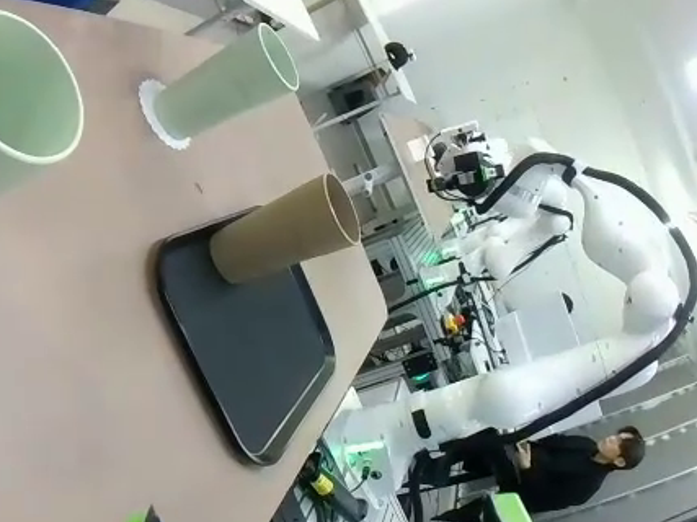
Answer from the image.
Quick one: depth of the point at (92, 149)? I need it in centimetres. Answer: That's 52 centimetres.
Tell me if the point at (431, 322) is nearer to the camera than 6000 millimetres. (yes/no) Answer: yes
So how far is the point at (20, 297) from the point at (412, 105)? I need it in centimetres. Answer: Close to 409 centimetres.
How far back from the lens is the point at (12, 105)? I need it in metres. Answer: Roughly 0.27 metres from the viewpoint.
